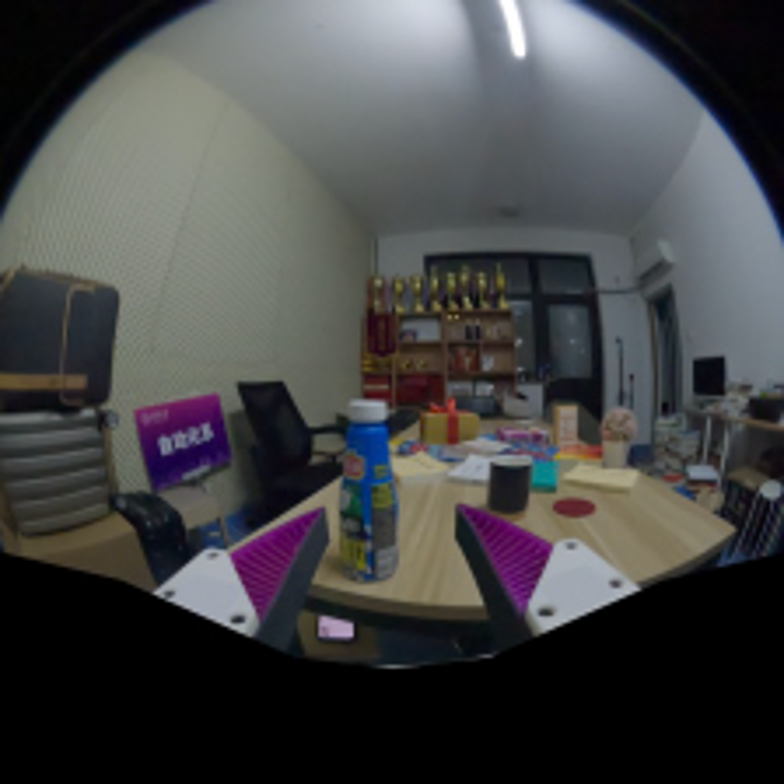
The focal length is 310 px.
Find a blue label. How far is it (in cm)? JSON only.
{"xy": [365, 491], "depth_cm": 32.2}
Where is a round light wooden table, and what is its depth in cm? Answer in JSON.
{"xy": [439, 544], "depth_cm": 41.5}
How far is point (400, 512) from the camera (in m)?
0.536
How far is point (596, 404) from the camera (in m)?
3.257
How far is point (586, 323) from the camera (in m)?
3.260
